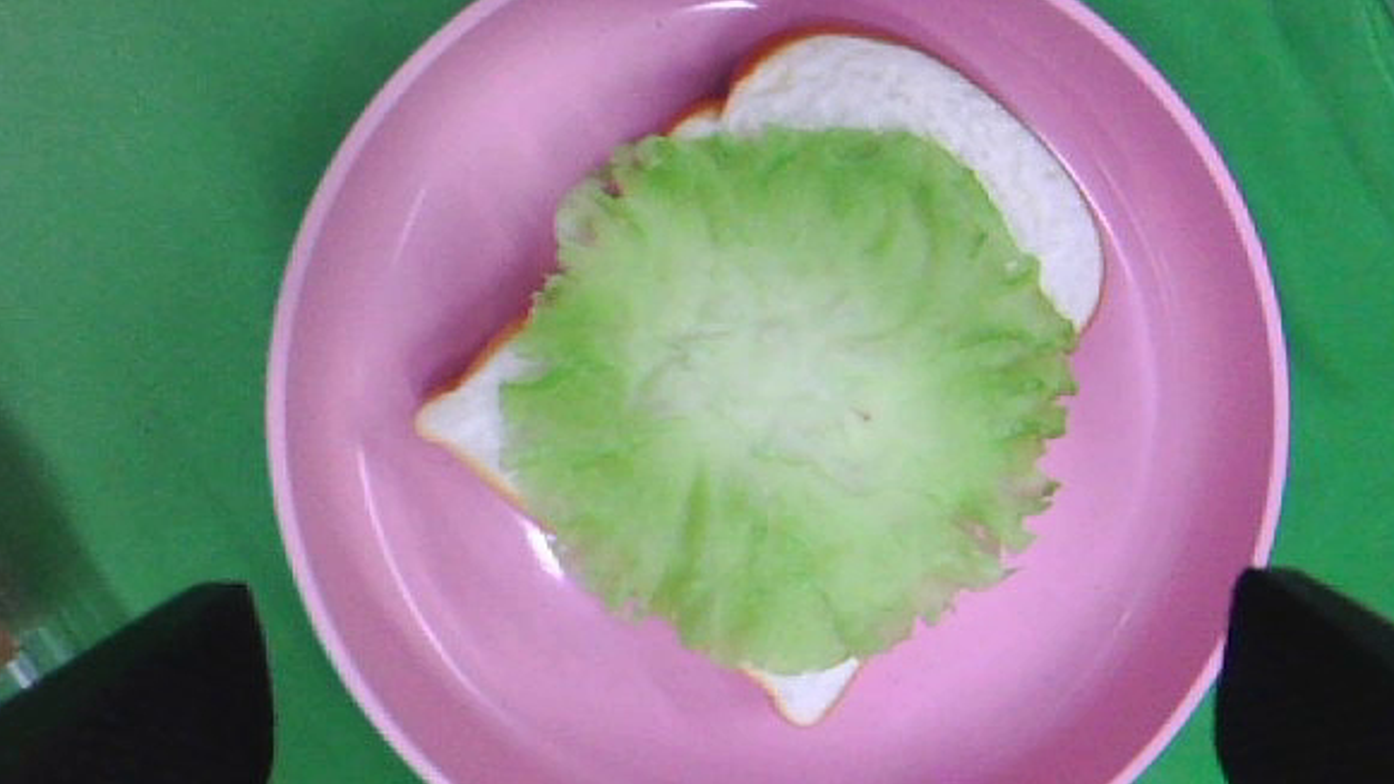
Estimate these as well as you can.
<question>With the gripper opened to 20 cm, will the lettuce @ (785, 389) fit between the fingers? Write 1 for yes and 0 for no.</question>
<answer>1</answer>
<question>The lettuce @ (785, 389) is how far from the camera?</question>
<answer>9.6 in</answer>
